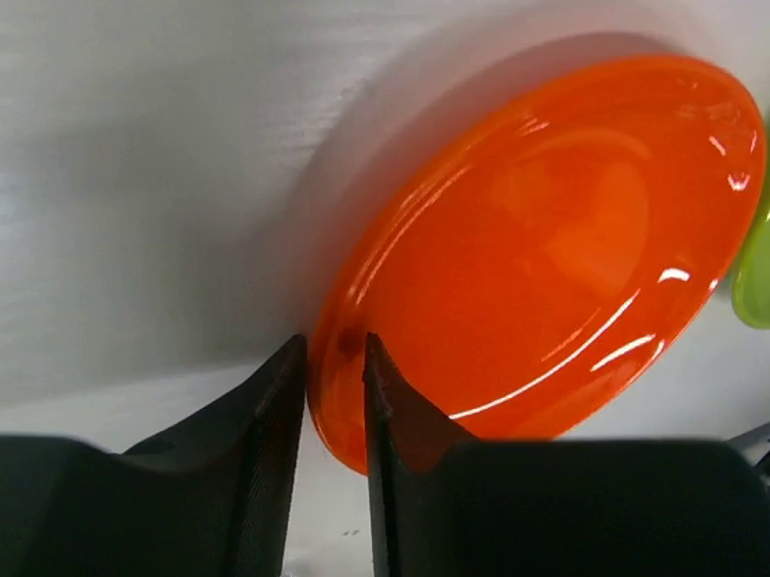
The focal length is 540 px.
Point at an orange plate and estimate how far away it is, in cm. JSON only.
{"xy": [544, 255], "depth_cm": 16.2}
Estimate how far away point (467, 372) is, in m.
0.180
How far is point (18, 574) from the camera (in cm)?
3.1
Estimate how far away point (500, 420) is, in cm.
20.3
